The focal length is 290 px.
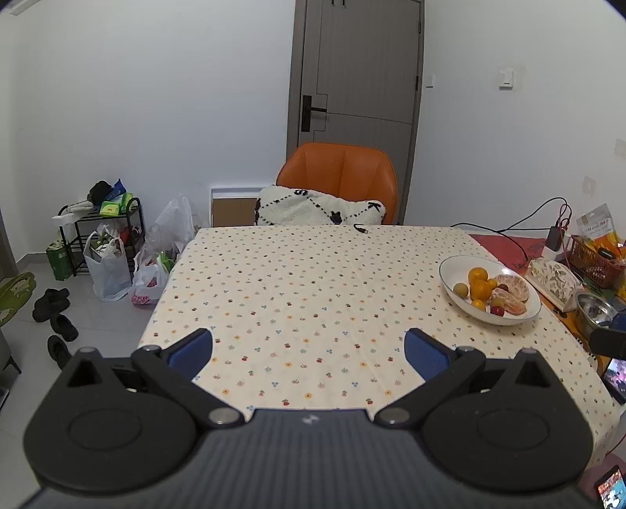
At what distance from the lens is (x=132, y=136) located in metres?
1.54

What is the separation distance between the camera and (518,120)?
925mm

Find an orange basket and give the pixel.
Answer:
[595, 259]

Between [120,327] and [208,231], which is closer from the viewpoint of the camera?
[208,231]

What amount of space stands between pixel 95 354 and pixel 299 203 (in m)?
1.01

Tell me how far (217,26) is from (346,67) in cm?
87.6

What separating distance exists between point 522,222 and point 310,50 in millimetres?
1547

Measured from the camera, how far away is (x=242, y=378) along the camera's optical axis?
0.31 metres

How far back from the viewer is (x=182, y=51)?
134.4cm

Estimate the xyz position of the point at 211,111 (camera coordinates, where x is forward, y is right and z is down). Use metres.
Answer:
(1.590, -0.621, -0.944)

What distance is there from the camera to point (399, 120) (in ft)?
5.86

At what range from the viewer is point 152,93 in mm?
1441

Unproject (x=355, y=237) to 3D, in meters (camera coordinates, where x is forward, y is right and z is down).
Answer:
(0.679, 0.107, -0.057)

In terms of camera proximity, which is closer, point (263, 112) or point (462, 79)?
point (462, 79)

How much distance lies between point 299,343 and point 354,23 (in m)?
1.98

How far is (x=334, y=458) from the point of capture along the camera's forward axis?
0.153 ft

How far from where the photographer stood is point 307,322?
405 millimetres
